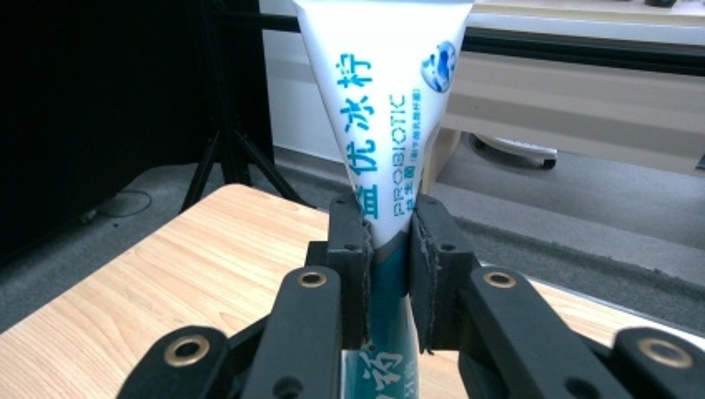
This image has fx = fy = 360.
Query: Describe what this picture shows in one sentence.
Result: A black two-fingered gripper holds a white-and-teal tube with Chinese writing and the word PROBIOTIC on it above a light wood-look table.
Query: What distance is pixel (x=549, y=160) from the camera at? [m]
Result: 1.7 metres.
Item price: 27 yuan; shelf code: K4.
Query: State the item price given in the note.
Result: The item price is 27 yuan.
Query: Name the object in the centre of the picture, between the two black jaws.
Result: A white-and-teal tube
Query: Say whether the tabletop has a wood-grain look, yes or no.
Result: Yes, the tabletop has a light wood-grain look.
